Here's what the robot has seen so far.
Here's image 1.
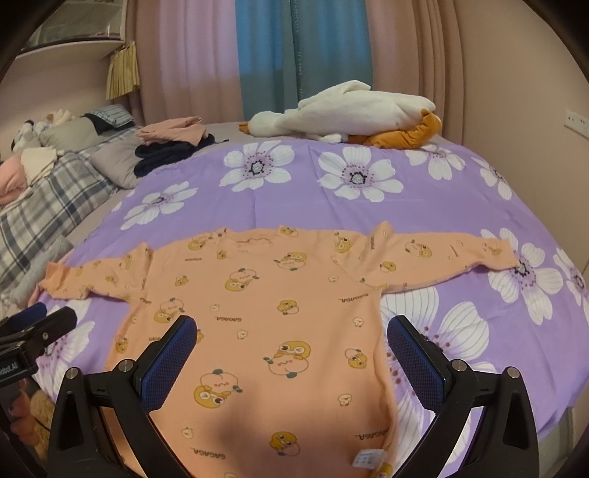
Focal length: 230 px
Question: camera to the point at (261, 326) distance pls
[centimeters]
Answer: 25.4 centimetres.

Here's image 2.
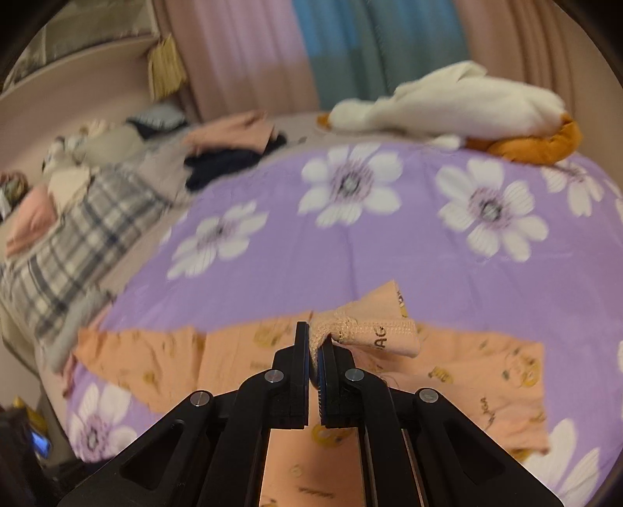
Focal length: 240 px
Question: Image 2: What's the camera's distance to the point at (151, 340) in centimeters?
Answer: 32.4 centimetres.

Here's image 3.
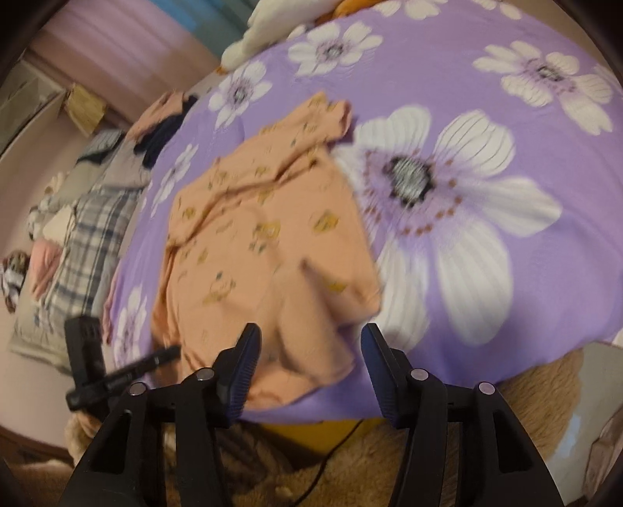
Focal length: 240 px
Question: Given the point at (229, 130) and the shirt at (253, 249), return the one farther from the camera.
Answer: The point at (229, 130).

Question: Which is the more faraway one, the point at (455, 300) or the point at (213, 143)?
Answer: The point at (213, 143).

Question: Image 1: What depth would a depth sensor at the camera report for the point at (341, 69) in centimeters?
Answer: 102.3 centimetres.

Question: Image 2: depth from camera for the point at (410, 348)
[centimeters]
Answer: 11.7 centimetres.

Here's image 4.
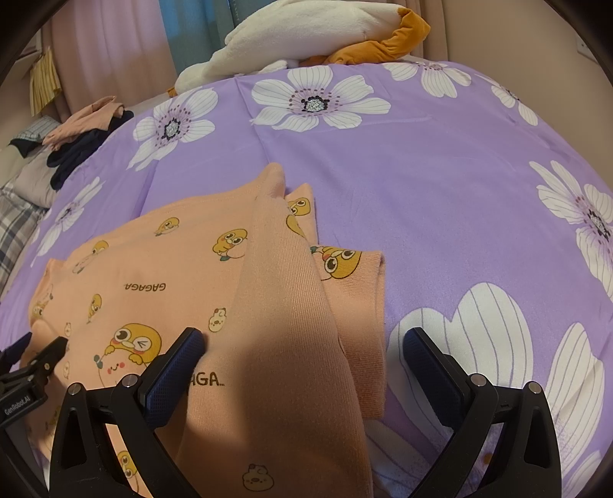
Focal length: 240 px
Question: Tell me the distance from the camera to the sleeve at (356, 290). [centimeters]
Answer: 9.4 centimetres.

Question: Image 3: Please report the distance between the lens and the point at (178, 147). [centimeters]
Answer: 69.6 centimetres.

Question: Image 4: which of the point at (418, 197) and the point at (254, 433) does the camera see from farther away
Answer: The point at (418, 197).

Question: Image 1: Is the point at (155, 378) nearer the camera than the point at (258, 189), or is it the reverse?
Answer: The point at (155, 378).

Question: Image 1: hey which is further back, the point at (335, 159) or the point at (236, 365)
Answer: The point at (335, 159).

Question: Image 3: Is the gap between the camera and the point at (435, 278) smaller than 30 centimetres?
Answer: Yes.

